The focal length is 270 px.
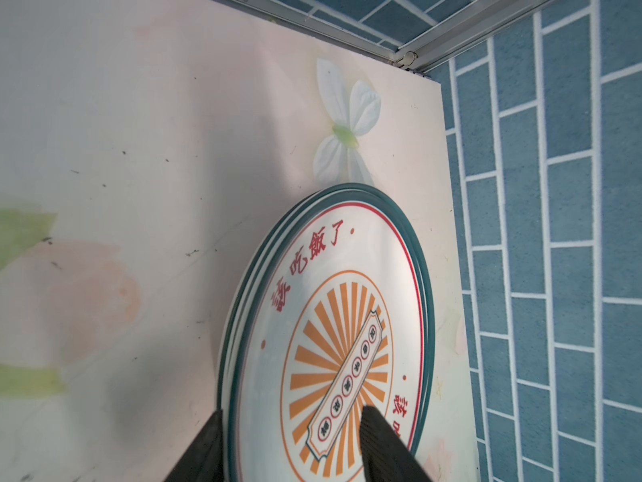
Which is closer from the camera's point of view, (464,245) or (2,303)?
(2,303)

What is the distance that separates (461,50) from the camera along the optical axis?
1.226 ft

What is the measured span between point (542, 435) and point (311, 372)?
1.526 feet

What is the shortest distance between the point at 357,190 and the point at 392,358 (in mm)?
111

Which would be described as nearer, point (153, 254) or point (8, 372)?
point (8, 372)

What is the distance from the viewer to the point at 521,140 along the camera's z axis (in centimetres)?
35.5

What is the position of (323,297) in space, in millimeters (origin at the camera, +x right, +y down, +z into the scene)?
(0, 28, 141)

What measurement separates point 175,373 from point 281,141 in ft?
0.423

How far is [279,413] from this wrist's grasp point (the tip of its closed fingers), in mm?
21

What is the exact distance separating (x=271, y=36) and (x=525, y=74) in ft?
1.039

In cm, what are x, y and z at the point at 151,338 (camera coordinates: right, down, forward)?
(-7.0, 3.7, 10.1)

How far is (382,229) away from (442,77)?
0.306 metres

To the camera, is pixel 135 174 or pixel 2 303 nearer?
pixel 2 303

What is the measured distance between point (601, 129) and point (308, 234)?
1.172ft

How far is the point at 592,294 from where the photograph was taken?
0.342 metres

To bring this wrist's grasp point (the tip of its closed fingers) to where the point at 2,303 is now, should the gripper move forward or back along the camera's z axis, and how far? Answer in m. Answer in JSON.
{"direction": "back", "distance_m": 0.018}

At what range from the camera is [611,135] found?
31.4 centimetres

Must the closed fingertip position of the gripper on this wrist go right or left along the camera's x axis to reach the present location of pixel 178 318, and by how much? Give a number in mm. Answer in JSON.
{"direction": "left", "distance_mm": 52}

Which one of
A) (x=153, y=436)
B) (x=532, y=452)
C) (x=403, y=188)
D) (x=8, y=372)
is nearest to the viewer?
(x=8, y=372)

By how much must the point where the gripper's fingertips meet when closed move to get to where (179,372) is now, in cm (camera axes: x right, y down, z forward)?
(-5.1, -0.5, 1.9)

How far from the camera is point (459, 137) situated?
394mm

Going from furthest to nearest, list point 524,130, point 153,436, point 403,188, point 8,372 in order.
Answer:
point 524,130
point 403,188
point 153,436
point 8,372

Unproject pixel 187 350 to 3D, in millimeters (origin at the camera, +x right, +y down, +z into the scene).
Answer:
(-60, 46, 112)

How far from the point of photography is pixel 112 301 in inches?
3.64

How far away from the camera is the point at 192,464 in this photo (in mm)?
62

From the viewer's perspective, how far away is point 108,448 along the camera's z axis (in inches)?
3.38

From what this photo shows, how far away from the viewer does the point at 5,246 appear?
7.4 cm
